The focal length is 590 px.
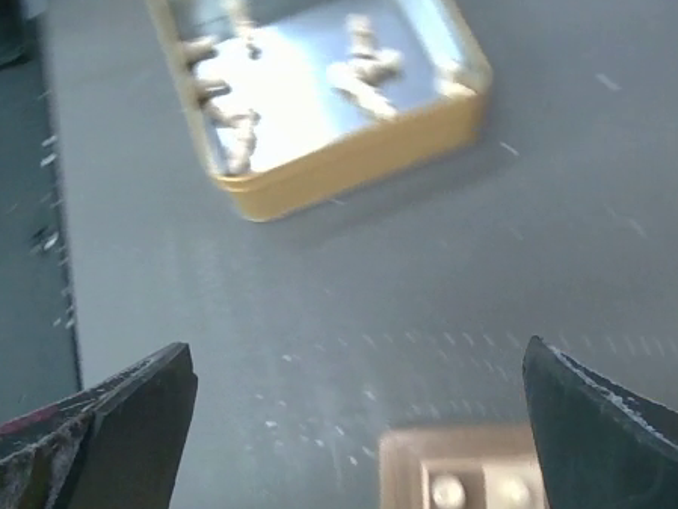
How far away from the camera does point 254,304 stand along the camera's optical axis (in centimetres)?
39.1

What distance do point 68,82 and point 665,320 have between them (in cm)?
46.9

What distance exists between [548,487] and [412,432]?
0.204 m

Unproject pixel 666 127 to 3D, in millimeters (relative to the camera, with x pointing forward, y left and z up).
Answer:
(396, -225, 87)

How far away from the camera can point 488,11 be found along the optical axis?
45.4cm

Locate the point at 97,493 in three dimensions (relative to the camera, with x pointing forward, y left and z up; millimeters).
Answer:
(97, 39, -39)

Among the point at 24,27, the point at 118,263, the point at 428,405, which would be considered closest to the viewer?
the point at 428,405

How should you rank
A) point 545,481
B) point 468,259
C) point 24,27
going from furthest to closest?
point 24,27 → point 468,259 → point 545,481

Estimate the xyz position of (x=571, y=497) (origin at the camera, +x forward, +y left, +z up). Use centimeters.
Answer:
(11.2, -4.6, -4.8)

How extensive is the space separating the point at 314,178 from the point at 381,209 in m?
0.052

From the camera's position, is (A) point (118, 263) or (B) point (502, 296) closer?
(B) point (502, 296)

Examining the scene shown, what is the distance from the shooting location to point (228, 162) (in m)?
0.415

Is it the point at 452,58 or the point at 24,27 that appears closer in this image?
the point at 452,58

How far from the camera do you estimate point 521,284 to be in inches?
14.58

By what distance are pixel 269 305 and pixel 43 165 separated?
0.211 meters

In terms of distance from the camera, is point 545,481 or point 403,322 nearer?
point 545,481

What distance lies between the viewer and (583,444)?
0.348 ft

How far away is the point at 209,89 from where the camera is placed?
447mm

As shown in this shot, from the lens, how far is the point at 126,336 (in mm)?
395

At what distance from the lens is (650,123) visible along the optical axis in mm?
399

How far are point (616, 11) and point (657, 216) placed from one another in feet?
0.558

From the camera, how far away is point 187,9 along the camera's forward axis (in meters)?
0.457

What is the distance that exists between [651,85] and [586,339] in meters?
0.195
